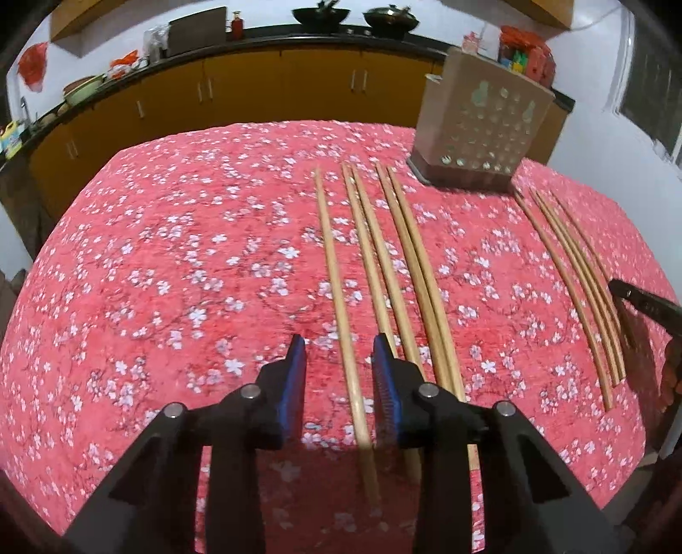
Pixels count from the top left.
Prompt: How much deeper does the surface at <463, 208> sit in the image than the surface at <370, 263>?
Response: 5.7 centimetres

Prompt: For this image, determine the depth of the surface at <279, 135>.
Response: 29.2 centimetres

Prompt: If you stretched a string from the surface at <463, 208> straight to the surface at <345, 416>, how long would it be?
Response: 21.1 centimetres

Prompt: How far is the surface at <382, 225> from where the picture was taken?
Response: 20.0 centimetres

